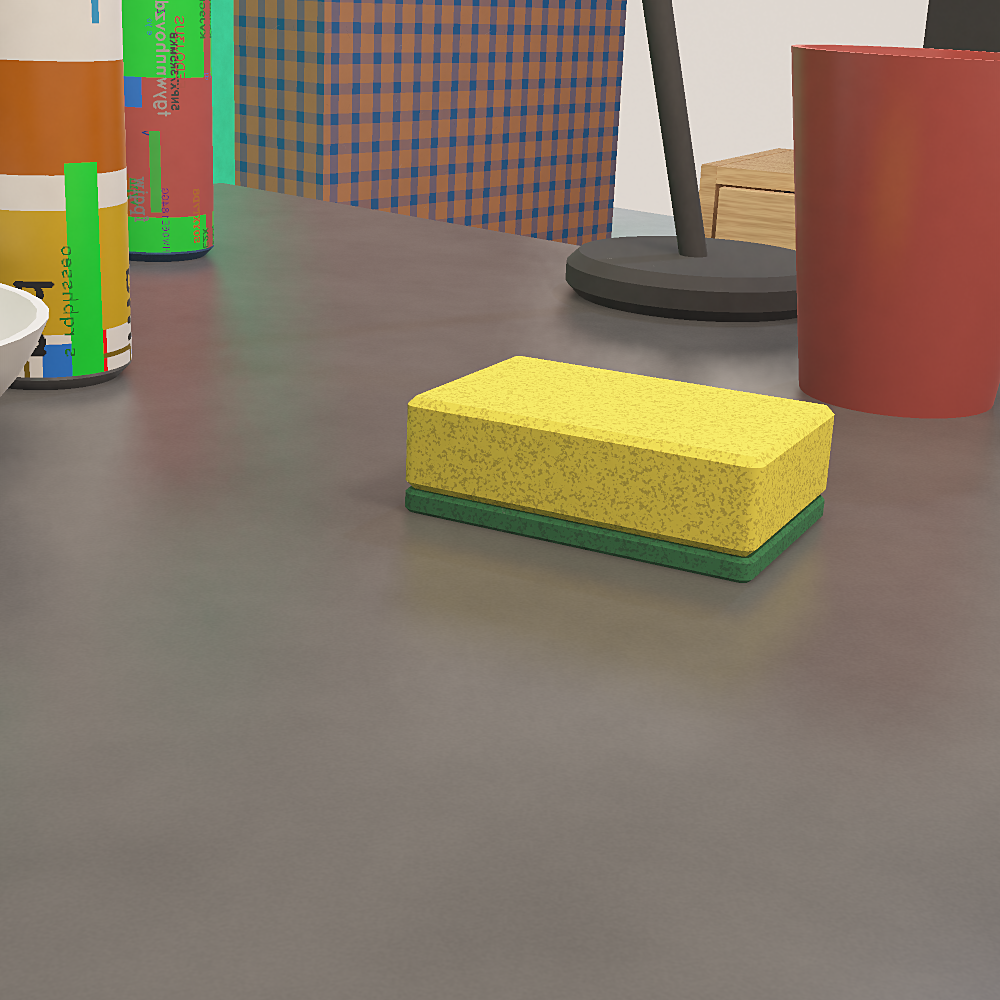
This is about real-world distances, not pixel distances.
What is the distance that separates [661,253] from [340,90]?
98.0 centimetres

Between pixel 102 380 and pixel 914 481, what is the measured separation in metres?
0.249

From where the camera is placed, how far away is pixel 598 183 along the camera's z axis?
193.3 cm

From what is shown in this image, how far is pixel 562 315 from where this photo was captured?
0.631m

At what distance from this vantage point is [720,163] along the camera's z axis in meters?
1.611

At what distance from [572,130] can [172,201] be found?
1.237 meters

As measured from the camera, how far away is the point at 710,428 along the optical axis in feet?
1.204

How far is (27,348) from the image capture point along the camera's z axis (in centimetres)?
39.1

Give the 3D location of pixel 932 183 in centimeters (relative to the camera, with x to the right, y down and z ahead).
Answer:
(12.9, -9.4, 47.0)

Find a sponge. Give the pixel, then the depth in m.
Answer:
(621,464), 0.360 m

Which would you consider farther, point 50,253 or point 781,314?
point 781,314

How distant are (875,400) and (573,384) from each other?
142 millimetres

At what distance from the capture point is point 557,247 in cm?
79.3

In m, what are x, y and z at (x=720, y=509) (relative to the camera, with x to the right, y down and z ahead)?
(0.049, 0.002, 0.351)

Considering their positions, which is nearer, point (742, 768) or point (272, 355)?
point (742, 768)

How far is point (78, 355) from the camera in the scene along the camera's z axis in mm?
484

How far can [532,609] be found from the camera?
33.4cm

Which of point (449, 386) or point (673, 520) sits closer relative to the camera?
point (673, 520)
